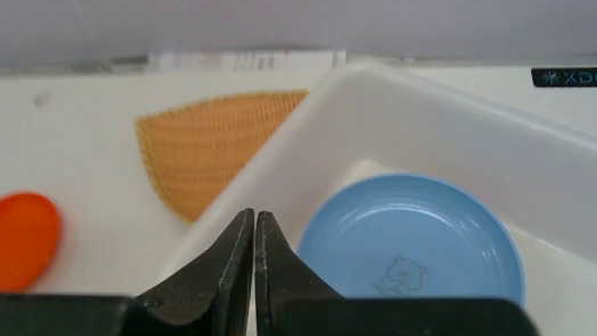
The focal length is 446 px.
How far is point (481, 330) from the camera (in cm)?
3.3
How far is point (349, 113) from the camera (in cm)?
45.2
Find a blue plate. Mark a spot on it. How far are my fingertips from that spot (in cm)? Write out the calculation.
Where the fingertips would meet: pixel (255, 223), depth ≈ 14.9 cm
Blue plate: pixel (411, 246), depth ≈ 42.3 cm
Forward = object depth - fingertip depth = 42.3 - 14.9 = 27.4 cm
Right of the fingertips ≈ 13.7 cm
Down from the fingertips ≈ 5.3 cm
Distance = sqrt(forward^2 + right^2 + down^2) = sqrt(27.4^2 + 13.7^2 + 5.3^2) = 31.1 cm
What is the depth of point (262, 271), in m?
0.095
